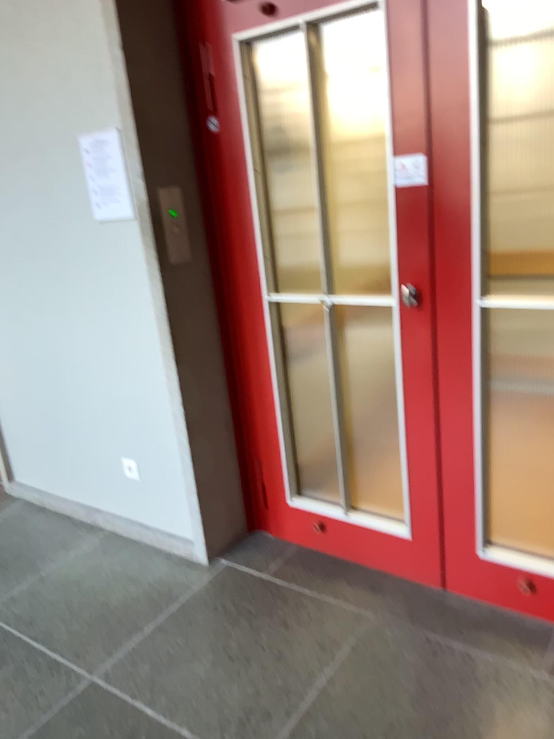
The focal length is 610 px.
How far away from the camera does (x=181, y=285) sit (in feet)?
7.40

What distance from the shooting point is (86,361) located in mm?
2648

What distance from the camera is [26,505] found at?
322 centimetres

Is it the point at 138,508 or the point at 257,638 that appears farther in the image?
the point at 138,508

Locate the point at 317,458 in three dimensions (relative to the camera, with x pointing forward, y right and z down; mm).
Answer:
(2846, 183, 427)

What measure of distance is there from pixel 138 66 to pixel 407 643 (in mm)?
2091

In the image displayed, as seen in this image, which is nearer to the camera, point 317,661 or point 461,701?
point 461,701

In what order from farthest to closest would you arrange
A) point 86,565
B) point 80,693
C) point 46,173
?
1. point 86,565
2. point 46,173
3. point 80,693

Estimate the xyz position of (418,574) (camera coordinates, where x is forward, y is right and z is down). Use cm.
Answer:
(226, 52, 77)

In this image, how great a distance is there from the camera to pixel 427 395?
6.57 ft

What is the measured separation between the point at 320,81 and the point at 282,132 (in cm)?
58

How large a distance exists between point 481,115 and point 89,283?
159cm

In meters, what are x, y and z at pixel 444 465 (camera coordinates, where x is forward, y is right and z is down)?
(2.05, 0.56, 0.33)

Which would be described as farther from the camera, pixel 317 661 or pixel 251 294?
pixel 251 294

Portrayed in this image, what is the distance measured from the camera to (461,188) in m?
1.73

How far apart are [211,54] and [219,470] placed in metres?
1.55

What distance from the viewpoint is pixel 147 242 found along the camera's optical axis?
2.19 meters

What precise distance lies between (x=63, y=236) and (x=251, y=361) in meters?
0.93

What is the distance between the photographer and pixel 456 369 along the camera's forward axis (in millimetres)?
1912

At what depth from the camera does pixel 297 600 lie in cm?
227

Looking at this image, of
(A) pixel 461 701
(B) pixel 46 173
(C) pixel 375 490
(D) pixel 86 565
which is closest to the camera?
(A) pixel 461 701

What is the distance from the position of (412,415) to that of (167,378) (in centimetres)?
93

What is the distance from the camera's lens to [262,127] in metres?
2.42
